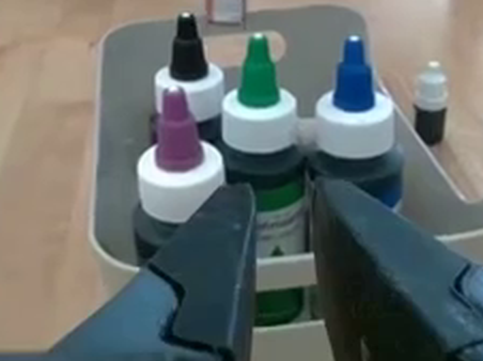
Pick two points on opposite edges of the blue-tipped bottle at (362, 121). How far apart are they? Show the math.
Physical size ≈ 2.6 cm
Opposite edges: (317, 119), (394, 124)
Size in the image = sqrt((394 - 317)^2 + (124 - 119)^2) = 77 px
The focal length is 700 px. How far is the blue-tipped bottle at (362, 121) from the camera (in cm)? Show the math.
Depth = focal length * physical size / size in the image = 700 * 2.6 / 77 = 23.6 cm
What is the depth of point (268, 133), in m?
0.242
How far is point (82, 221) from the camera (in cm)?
35.4
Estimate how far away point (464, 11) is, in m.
0.575
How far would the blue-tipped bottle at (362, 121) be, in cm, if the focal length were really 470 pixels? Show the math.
Depth = focal length * physical size / size in the image = 470 * 2.6 / 77 = 15.9 cm
